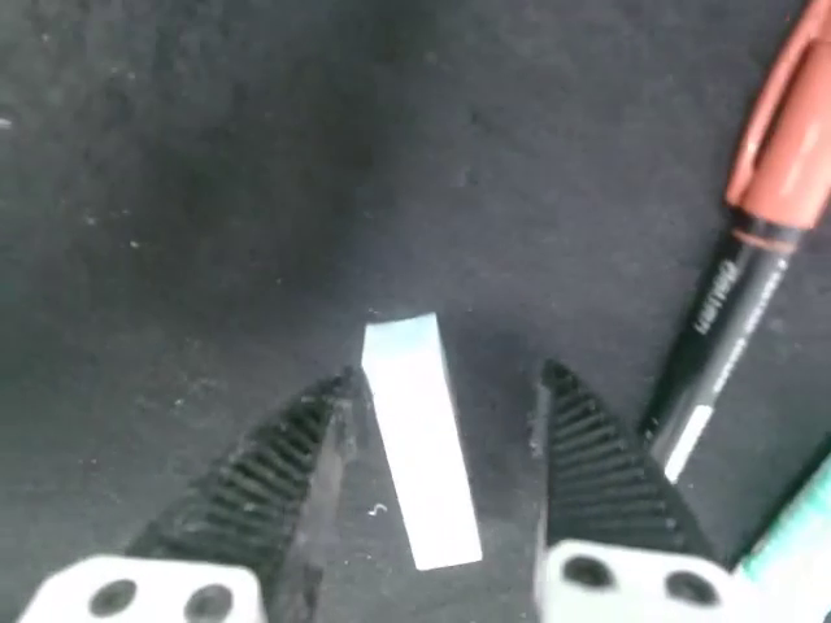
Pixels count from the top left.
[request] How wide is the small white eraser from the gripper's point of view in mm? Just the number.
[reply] 15
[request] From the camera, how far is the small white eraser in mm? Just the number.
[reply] 121
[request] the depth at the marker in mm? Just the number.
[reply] 107
